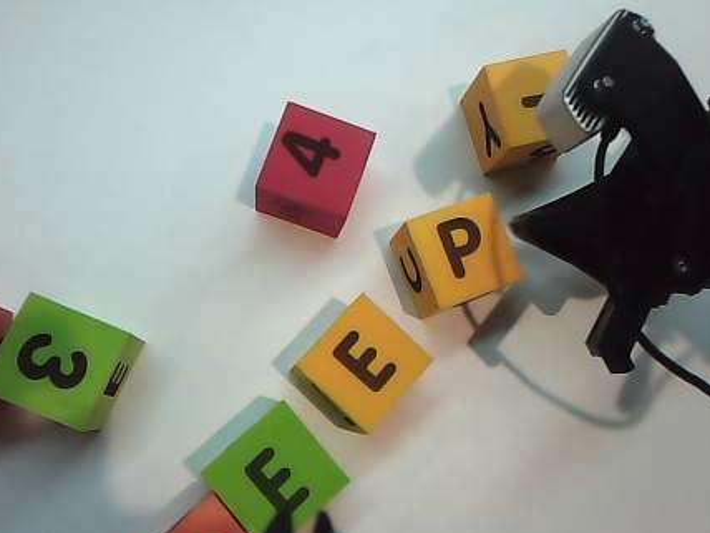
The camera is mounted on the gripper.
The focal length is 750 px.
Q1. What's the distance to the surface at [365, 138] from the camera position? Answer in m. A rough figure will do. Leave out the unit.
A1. 0.40

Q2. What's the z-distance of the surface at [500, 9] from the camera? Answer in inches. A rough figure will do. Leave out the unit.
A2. 19

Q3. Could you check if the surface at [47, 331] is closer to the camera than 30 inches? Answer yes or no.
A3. Yes

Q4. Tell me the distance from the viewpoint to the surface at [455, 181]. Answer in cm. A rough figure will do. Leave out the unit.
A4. 45

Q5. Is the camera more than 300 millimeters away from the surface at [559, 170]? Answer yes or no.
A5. Yes

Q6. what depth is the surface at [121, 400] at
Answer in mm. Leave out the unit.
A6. 407

